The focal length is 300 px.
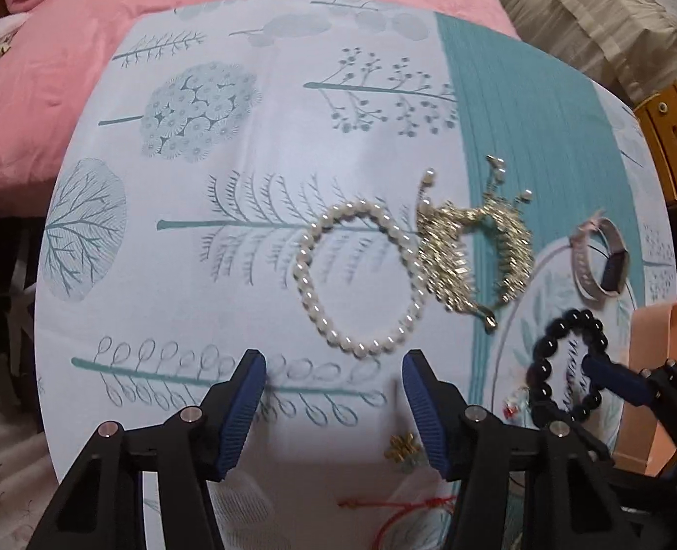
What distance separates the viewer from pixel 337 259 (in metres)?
0.14

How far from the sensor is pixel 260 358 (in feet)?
0.39

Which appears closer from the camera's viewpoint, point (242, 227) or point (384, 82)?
point (242, 227)

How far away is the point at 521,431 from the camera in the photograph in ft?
0.21

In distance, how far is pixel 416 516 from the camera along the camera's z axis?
0.12m

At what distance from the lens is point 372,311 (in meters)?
0.14

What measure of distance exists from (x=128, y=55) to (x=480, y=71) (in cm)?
28.0

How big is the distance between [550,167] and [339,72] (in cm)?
15.8

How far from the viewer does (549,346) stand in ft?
0.47

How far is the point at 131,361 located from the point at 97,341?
0.085 feet

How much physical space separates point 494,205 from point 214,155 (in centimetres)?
15.7

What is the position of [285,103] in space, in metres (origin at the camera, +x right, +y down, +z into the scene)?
(-0.030, -0.097, 0.149)

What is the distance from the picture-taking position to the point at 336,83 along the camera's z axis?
15.4 cm

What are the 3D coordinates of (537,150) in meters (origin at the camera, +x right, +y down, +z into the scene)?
(0.141, -0.088, 0.165)

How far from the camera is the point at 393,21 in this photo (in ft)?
0.56

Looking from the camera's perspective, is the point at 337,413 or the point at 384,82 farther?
the point at 384,82

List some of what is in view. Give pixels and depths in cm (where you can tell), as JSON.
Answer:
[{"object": "pearl bracelet", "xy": [358, 278]}, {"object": "gold hair comb", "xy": [474, 254], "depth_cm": 14.7}, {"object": "printed tablecloth", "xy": [245, 269], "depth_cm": 13.4}]

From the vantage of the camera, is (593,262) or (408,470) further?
(593,262)
